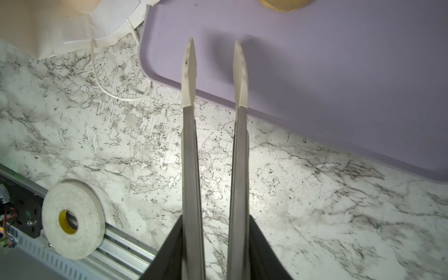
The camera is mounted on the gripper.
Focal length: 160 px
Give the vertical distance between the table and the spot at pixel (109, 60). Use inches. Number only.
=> 0.0
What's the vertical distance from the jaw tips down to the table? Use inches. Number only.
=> 4.5
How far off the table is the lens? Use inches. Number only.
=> 7.9
